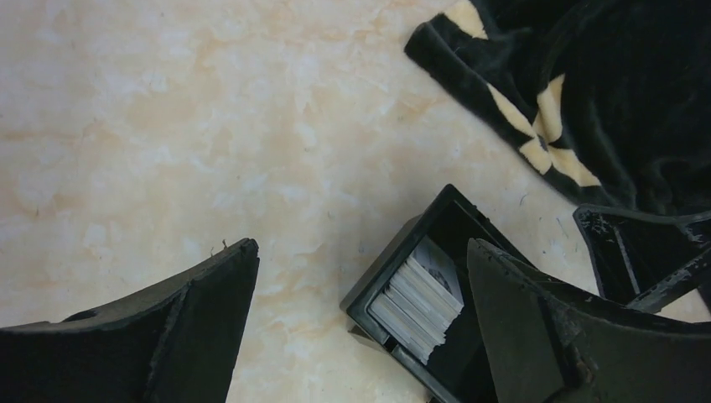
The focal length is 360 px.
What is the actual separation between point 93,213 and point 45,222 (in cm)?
2.9

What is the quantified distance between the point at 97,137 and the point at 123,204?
57 mm

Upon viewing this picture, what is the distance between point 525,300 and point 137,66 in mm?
333

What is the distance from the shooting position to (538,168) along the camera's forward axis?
380mm

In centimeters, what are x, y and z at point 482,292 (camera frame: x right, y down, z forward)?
(4.3, 3.3, 12.9)

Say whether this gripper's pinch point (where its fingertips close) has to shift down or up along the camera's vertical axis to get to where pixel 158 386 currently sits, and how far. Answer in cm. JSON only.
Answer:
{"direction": "down", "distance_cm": 2.0}

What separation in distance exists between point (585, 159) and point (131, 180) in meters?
0.44

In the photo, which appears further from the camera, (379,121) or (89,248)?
(379,121)

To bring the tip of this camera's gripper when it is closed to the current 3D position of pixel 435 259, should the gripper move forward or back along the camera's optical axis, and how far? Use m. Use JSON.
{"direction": "forward", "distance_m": 0.138}

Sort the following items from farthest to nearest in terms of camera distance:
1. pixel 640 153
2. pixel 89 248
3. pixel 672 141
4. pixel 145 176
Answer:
pixel 640 153
pixel 672 141
pixel 145 176
pixel 89 248

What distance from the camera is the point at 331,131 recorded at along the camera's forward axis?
1.094 ft

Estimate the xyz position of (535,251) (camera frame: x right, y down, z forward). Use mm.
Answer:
(178, 51, 369)

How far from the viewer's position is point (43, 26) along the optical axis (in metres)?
0.28

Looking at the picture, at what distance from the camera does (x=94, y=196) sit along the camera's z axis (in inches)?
10.43

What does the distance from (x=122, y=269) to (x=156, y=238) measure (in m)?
0.03

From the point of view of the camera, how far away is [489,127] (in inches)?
15.30

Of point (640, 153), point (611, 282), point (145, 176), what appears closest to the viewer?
point (611, 282)

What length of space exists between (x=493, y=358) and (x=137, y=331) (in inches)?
4.06

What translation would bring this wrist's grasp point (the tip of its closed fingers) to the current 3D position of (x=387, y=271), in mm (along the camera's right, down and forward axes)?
(17, 26, 88)

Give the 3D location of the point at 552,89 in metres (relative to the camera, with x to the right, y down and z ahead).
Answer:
(0.199, -0.116, 0.373)

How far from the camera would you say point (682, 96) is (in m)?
0.32

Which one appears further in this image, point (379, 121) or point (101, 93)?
point (379, 121)

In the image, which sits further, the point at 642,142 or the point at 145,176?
the point at 642,142

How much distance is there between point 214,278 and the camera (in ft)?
0.34

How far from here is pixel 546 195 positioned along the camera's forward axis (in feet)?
1.28

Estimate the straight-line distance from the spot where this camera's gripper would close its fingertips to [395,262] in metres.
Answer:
0.10

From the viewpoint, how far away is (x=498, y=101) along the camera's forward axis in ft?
1.22
